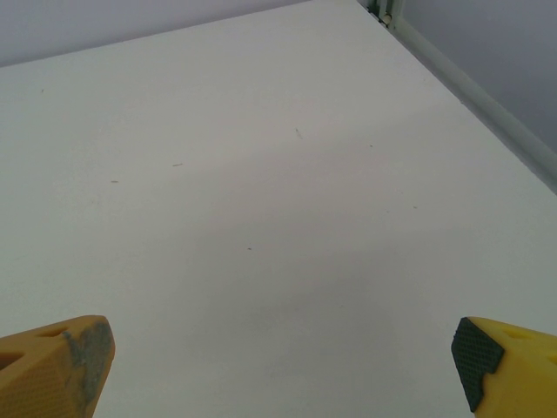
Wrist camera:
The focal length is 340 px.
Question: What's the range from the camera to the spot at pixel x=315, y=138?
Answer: 0.291 m from the camera.

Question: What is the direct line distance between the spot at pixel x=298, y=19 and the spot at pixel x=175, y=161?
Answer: Roughly 0.258 m in a straight line.

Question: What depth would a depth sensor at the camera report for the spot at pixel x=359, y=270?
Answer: 0.218 m, roughly.

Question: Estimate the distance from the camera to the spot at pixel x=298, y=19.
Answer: The camera is 0.416 m from the spot at pixel x=298, y=19.

